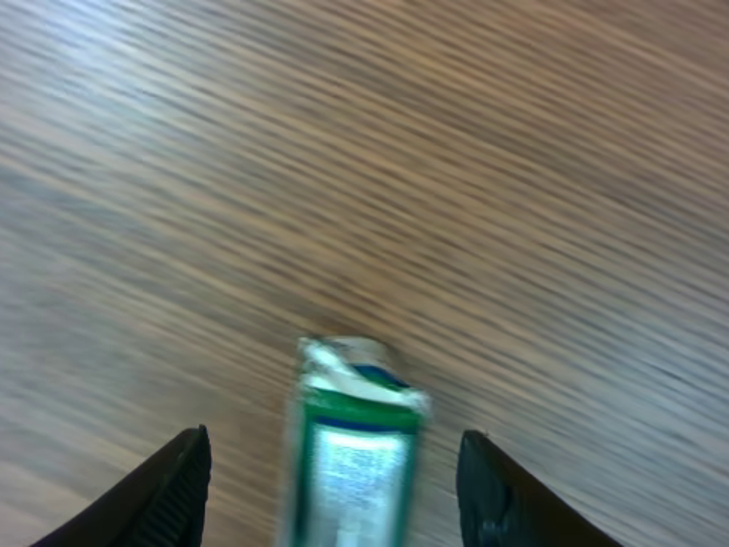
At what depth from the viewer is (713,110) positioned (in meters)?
0.12

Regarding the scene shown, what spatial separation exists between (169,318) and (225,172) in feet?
0.13

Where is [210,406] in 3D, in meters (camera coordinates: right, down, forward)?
(-0.041, 0.036, 0.129)

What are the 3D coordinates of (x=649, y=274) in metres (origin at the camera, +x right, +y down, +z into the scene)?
(0.069, 0.000, 0.124)

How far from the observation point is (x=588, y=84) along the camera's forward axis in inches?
4.62

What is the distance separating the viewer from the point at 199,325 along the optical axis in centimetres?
12.6

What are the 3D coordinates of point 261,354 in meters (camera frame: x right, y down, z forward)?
(-0.027, 0.021, 0.127)

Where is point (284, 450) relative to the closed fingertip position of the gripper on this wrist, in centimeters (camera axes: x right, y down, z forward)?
(-1.5, 1.3, 3.7)

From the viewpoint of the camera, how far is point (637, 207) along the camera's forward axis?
122 millimetres

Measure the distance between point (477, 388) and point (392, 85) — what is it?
0.08 m

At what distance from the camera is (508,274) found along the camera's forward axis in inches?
4.89

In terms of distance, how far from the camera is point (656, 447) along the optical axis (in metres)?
0.13

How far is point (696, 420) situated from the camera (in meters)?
0.13

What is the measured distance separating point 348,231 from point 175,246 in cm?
4.4

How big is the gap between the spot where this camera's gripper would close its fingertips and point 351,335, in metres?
0.04

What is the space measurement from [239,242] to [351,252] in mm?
28

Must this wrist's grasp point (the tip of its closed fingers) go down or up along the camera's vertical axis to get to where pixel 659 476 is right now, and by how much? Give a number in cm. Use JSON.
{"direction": "down", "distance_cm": 1.8}

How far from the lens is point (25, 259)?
0.12 metres

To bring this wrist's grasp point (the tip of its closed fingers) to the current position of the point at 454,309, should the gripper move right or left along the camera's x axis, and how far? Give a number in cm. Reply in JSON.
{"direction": "right", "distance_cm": 2.9}

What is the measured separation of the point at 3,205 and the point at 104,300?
0.04m

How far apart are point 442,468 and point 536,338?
0.139ft

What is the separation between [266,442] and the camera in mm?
131
